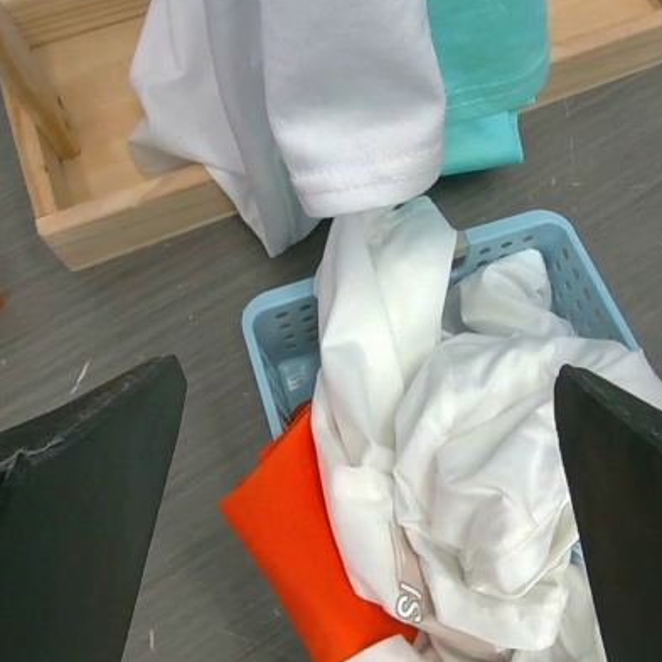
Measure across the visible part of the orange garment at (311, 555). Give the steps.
True span ≈ 10.1 cm
Opposite edges: (262, 452), (358, 653)
Apparent span = √((358 − 262)² + (653 − 452)²) = 223 px
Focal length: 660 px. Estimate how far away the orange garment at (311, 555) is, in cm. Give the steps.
Depth = focal length × true span ÷ apparent span = 660 × 10.1 ÷ 223 = 29.9 cm
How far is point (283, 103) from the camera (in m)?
0.212
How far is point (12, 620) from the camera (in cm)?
8.0
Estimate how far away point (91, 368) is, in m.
0.450
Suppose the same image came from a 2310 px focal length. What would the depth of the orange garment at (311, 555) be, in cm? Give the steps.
Depth = focal length × true span ÷ apparent span = 2310 × 10.1 ÷ 223 = 104.6 cm
